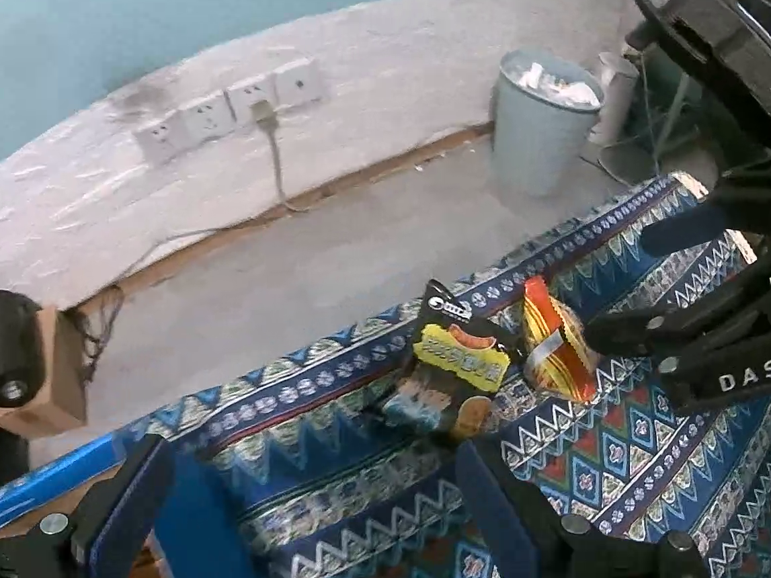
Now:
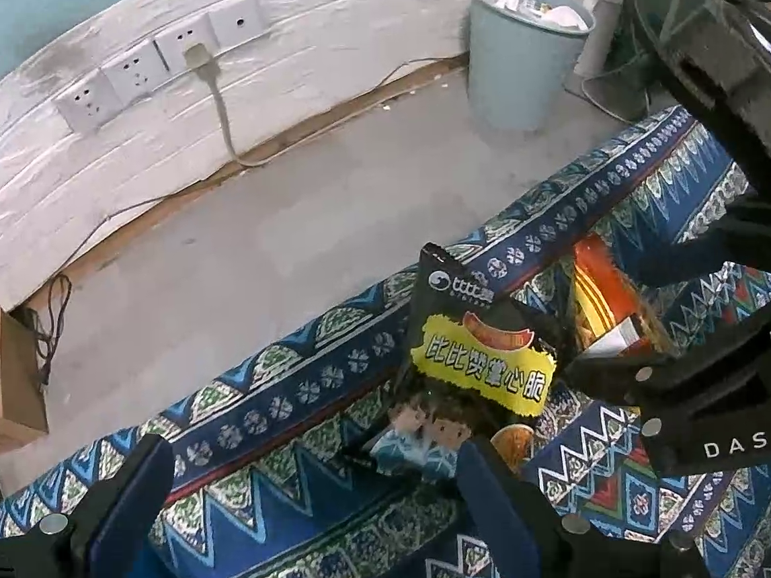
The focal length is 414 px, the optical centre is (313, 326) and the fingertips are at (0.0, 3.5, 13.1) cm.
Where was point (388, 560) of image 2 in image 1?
[389, 491]
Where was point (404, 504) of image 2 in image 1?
[403, 453]
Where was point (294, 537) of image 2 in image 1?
[325, 467]
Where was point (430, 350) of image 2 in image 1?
[426, 345]
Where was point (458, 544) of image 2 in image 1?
[440, 486]
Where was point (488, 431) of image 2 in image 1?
[461, 400]
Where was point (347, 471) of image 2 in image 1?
[364, 426]
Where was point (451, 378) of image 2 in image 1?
[438, 363]
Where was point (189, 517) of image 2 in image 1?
[252, 448]
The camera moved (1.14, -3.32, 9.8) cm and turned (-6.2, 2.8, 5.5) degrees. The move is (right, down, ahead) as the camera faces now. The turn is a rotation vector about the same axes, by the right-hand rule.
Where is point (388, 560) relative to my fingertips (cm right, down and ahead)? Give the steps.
Same point in image 1: (389, 491)
Lens distortion: too large to triangulate
Depth by eye ≈ 16.7 cm
Right of the camera ≈ 3.5 cm
Down from the camera ≈ 10.8 cm
From the fingertips = (right, down, depth) - fingertips = (3.5, 10.8, 16.7) - (0.0, 3.5, 13.1) = (3.5, 7.3, 3.6) cm
Is that point where the fingertips would close? no
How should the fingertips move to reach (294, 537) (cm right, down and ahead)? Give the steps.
Same point in image 1: (325, 467)
Lens distortion: too large to triangulate
Depth by eye ≈ 17.3 cm
Right of the camera ≈ -0.9 cm
Down from the camera ≈ 9.7 cm
From the fingertips = (right, down, depth) - fingertips = (-0.9, 9.7, 17.3) - (0.0, 3.5, 13.1) = (-0.9, 6.2, 4.2) cm
Is that point where the fingertips would close? no
